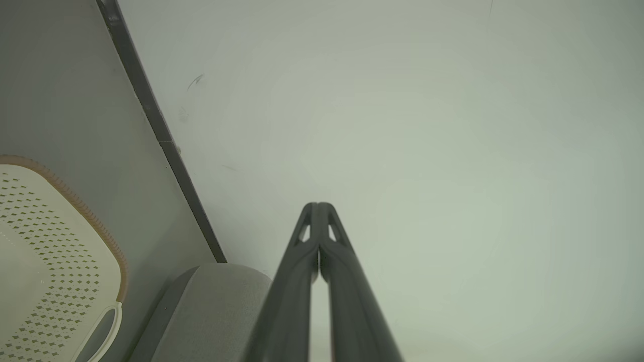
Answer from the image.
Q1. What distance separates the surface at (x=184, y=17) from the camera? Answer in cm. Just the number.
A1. 57.2

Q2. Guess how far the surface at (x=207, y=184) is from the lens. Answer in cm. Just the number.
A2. 71.1

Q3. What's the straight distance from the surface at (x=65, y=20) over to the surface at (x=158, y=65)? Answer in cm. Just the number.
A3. 19.0

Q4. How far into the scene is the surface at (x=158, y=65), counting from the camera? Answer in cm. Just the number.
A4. 60.9

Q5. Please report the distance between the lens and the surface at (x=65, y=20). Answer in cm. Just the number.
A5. 45.7

